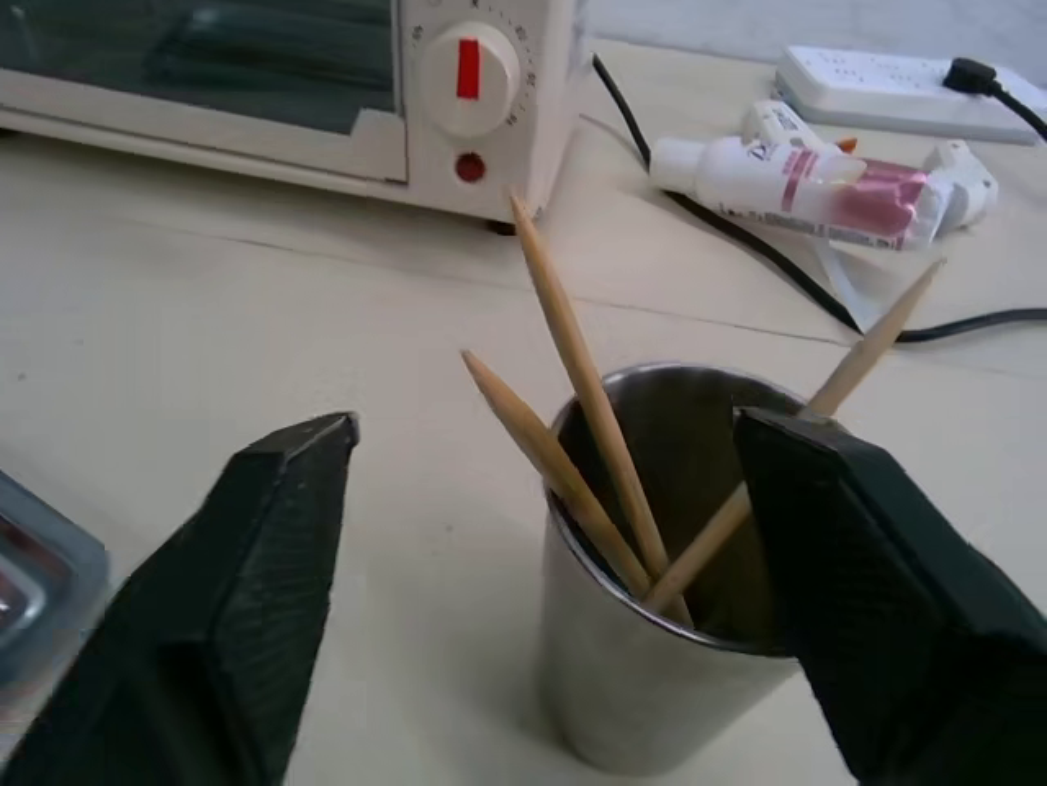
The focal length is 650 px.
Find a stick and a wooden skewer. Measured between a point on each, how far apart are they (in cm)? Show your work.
Stick: at (553, 302), depth ~ 11.1 cm
Wooden skewer: at (525, 426), depth ~ 11.3 cm
Gap in the image plane ~ 2.2 cm
Depth gap = 11.3 - 11.1 = 0.2 cm
Distance = sqrt(gap in the image plane**2 + depth gap**2) = sqrt(2.2**2 + 0.2**2) = 2.2 cm
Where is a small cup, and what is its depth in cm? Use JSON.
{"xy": [642, 688], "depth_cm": 11.5}
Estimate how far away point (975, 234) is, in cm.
37.2
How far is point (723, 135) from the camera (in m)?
0.431
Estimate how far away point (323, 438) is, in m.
0.087
